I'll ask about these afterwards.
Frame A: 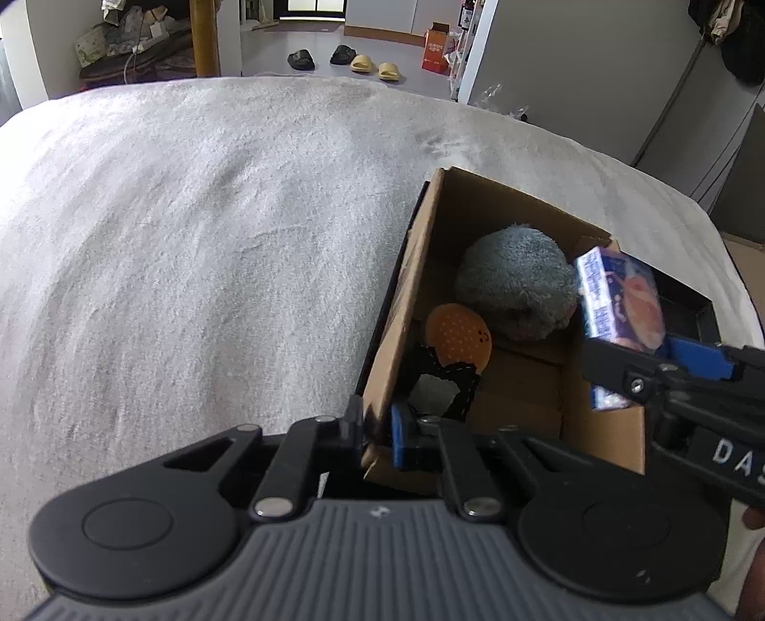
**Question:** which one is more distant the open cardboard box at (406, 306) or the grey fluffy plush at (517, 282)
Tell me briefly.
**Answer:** the grey fluffy plush

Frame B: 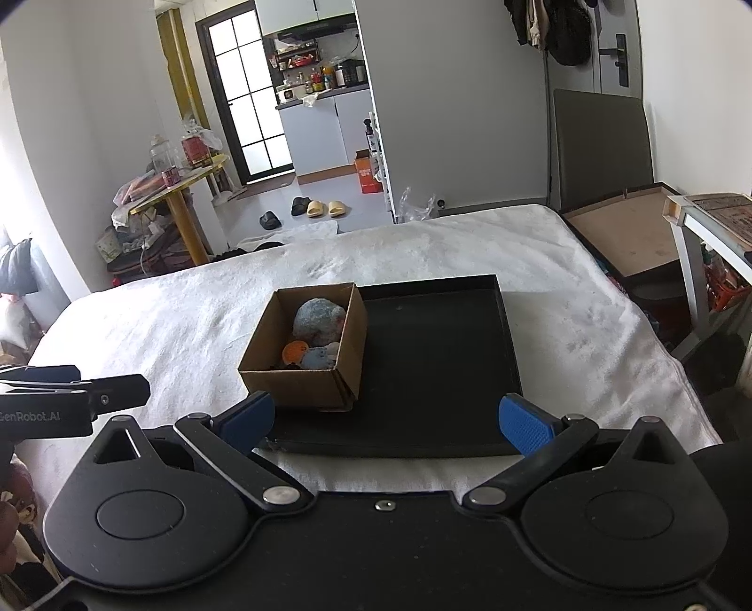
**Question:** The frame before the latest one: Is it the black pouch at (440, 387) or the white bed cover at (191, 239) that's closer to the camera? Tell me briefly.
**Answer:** The black pouch, I think.

